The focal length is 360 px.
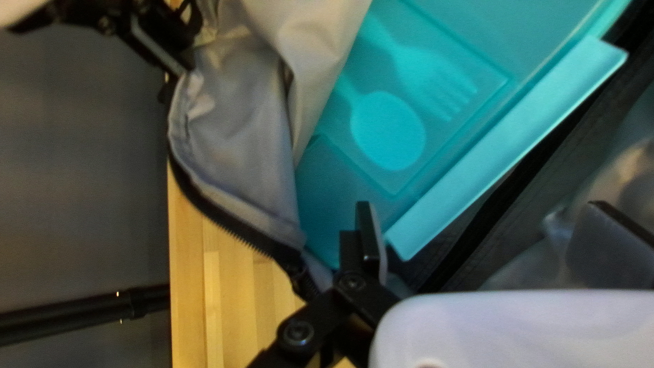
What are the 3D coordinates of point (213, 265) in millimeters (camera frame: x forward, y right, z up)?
(426, -133, -89)

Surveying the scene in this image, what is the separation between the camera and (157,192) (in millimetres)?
602

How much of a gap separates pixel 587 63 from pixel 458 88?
0.183 feet

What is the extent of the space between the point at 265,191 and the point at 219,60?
9.8 centimetres

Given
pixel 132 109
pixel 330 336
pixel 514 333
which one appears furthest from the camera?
pixel 132 109

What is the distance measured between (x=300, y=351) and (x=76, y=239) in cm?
53.8

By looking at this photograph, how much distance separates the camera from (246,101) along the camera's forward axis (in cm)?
21.7

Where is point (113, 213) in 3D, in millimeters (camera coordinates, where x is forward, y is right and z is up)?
(545, -323, -34)

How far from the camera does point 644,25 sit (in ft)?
0.716

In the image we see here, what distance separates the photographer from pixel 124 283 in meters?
0.545

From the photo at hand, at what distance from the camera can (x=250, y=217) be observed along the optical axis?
195 mm

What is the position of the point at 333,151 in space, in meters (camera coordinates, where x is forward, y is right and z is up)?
(0.223, 0.005, 0.025)

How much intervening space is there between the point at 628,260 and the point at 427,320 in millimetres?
93

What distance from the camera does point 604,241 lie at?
0.432ft

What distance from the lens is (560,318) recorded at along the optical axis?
7.4cm

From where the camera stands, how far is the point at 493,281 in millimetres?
256

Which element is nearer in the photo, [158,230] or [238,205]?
[238,205]

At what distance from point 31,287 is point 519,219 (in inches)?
22.18

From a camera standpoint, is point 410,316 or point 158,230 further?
point 158,230

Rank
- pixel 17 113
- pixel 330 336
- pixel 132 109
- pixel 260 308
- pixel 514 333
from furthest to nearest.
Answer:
pixel 132 109 → pixel 17 113 → pixel 260 308 → pixel 330 336 → pixel 514 333

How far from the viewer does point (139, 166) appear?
58.2 cm

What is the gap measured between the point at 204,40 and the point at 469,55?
0.166 meters

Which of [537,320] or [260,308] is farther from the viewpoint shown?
[260,308]
